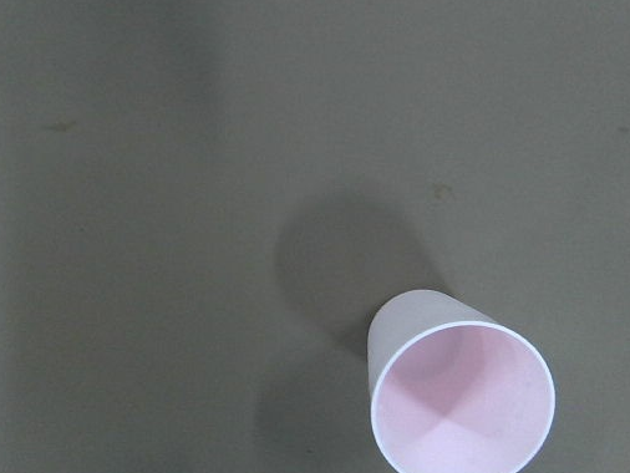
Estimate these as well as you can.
Prompt: Camera distance of the spot at x=299, y=171 (millimeters)?
Response: Close to 301 mm.

Prompt: How far into the scene is the spot at x=367, y=456, counting from the camera (millimeters)?
Response: Depth: 335 mm.

Prompt: depth from camera for the spot at x=396, y=188
Report lengths in millimeters.
Response: Roughly 306 mm from the viewpoint.

Prompt: I want to know how far the spot at x=44, y=21 is from the camera. Report lengths in millimeters.
Response: 279 mm or so.

